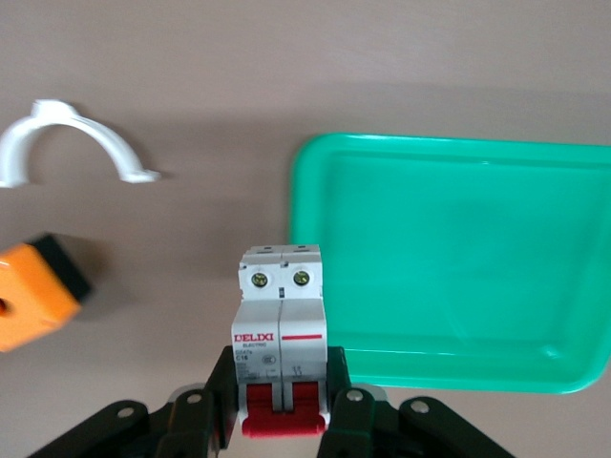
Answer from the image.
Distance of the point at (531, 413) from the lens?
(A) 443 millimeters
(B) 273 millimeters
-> A
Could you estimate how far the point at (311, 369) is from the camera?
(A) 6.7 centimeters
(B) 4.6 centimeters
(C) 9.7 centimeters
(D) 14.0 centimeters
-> D
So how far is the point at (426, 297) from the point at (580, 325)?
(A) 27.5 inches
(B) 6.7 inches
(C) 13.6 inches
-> B
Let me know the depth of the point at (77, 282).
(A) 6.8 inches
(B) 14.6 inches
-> B
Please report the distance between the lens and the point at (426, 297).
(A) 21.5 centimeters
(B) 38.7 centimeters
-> B
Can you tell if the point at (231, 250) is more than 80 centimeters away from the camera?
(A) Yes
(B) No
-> B
